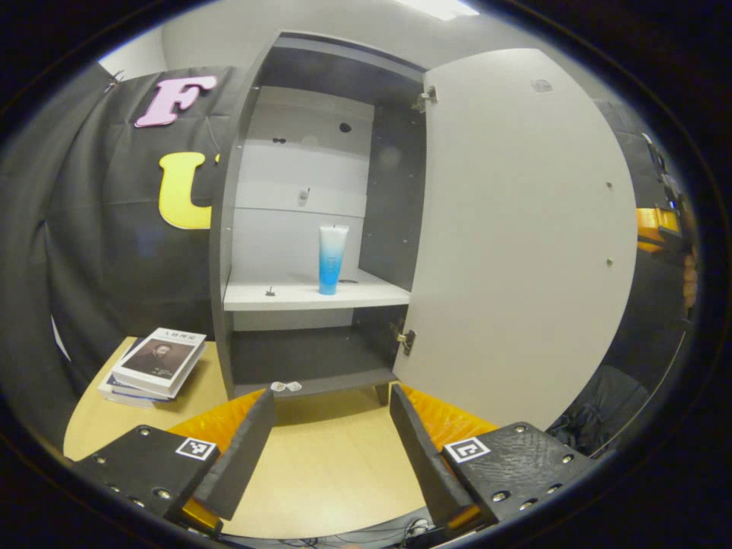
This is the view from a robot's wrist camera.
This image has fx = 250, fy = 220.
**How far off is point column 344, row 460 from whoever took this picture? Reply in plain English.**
Point column 344, row 460 appears at a camera distance of 34.4cm.

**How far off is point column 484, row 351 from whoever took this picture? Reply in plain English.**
Point column 484, row 351 appears at a camera distance of 30.7cm.

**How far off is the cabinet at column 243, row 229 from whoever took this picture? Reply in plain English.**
The cabinet at column 243, row 229 appears at a camera distance of 54.7cm.

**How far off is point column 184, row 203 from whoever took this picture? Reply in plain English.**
Point column 184, row 203 appears at a camera distance of 58.5cm.

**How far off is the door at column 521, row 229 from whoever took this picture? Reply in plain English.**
The door at column 521, row 229 appears at a camera distance of 26.4cm.

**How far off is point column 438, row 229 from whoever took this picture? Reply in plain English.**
Point column 438, row 229 appears at a camera distance of 40.8cm.

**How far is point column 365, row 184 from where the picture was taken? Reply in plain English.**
Relative to the camera, point column 365, row 184 sits at a depth of 67.6cm.

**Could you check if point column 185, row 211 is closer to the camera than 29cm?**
No.

